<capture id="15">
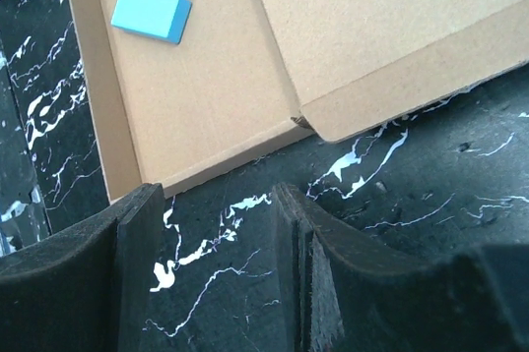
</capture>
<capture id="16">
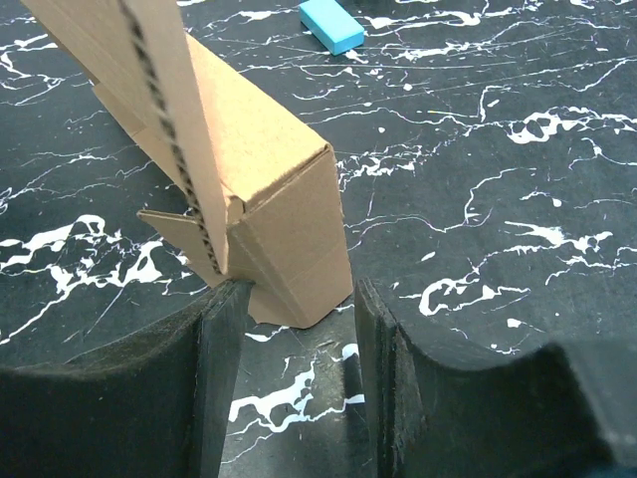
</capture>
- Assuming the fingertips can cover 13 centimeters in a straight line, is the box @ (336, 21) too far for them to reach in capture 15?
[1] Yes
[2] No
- 2
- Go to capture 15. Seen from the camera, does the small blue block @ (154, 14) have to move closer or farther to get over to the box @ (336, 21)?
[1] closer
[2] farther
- 1
